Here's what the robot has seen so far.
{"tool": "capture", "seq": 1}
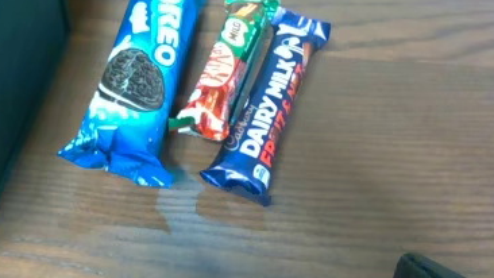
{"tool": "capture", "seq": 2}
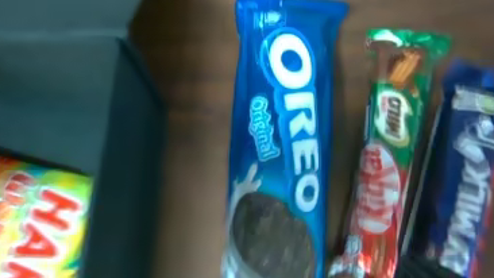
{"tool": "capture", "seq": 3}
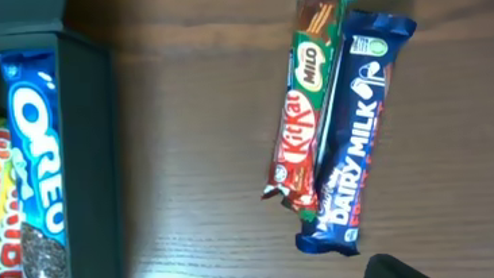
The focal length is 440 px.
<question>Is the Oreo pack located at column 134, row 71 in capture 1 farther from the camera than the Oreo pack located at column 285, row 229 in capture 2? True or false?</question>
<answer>true</answer>
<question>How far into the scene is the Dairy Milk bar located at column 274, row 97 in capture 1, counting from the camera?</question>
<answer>10.0in</answer>
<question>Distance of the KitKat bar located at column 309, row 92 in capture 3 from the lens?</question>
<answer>10.1in</answer>
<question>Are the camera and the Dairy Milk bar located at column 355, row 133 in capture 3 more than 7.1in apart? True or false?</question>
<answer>true</answer>
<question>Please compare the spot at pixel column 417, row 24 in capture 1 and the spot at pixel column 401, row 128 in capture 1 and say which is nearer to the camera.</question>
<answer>the spot at pixel column 401, row 128 in capture 1</answer>
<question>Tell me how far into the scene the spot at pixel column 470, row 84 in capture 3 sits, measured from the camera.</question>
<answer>11.1in</answer>
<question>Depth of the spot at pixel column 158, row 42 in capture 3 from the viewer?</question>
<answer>11.0in</answer>
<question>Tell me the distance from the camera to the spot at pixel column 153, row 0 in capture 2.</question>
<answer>10.8in</answer>
